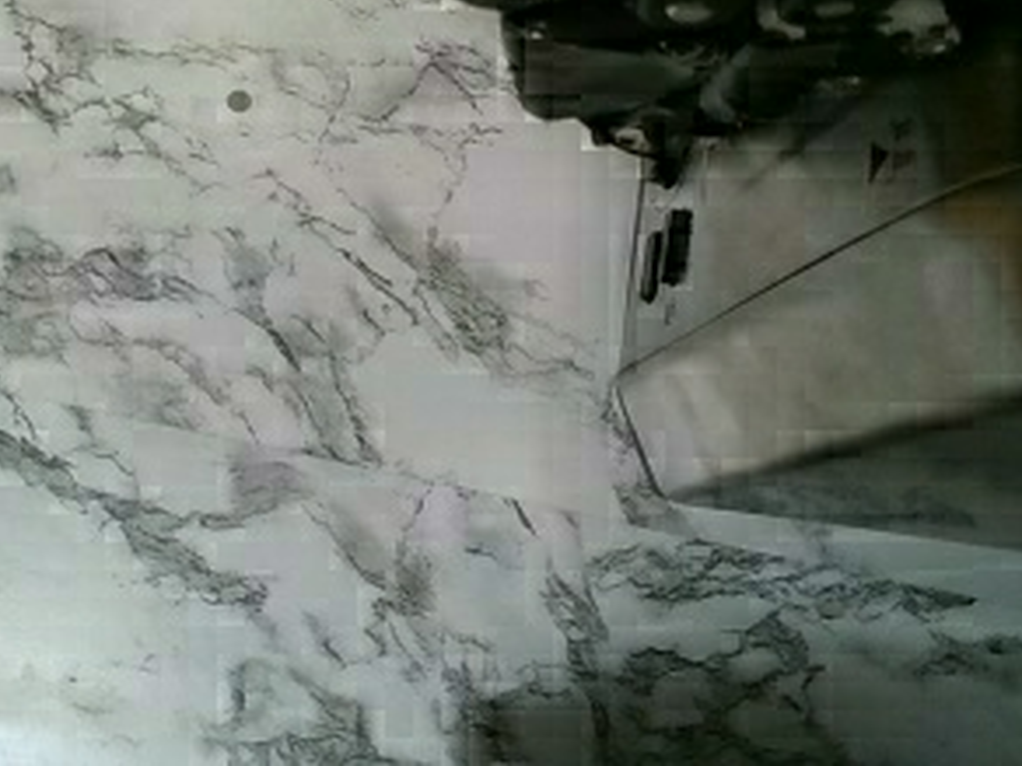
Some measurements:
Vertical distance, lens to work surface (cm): 27.1
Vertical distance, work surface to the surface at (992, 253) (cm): 15.6
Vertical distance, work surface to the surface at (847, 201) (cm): 13.4
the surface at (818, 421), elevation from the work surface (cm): 10.9
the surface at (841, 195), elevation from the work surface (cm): 13.3
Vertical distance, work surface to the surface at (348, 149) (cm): 0.0
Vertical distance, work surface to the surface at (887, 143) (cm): 14.4
